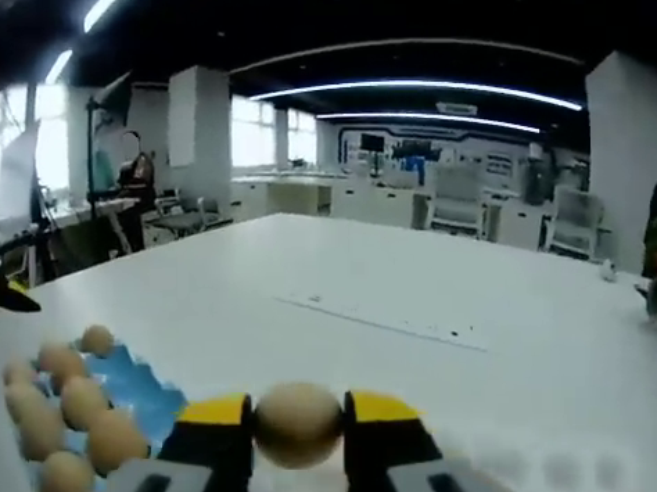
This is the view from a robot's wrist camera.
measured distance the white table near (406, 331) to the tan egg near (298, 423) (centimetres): 28.1
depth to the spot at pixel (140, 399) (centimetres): 17.7
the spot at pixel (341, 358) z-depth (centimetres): 29.4
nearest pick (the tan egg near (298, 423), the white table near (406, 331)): tan egg
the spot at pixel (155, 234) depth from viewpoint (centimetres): 301.9
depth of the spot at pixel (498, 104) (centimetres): 505.1
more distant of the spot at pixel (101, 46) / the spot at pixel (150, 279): spot at pixel (101, 46)
